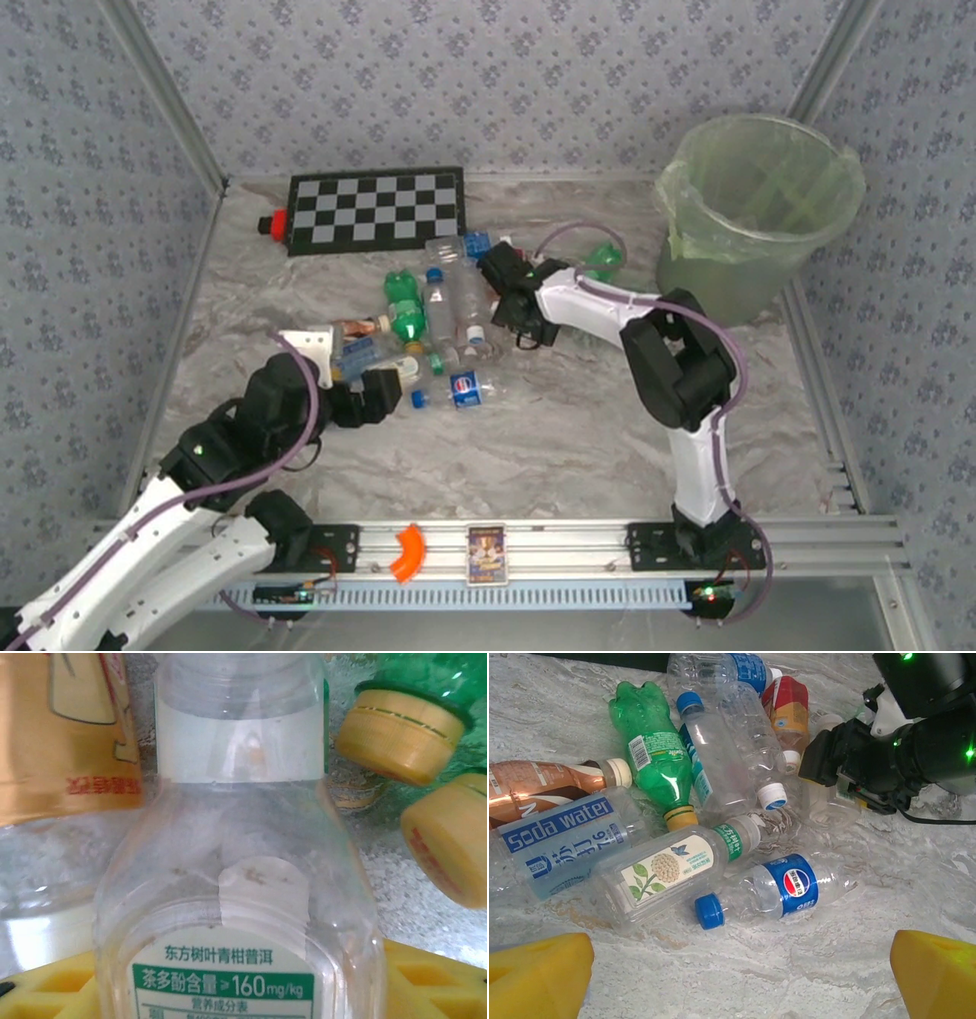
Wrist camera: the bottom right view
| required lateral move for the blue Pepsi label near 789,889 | Right. |
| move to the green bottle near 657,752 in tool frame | Left: 8cm, up: 2cm, forward: 22cm. |
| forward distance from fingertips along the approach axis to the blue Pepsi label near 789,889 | 16cm. |
